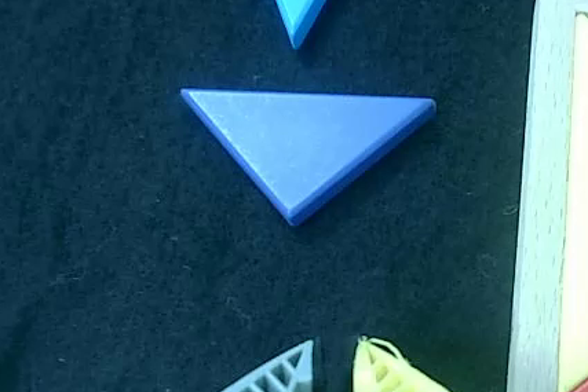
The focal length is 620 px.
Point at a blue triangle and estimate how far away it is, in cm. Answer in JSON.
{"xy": [302, 145], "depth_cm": 15.4}
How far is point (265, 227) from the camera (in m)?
0.159
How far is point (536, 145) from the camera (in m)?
0.155
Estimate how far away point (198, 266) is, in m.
0.158
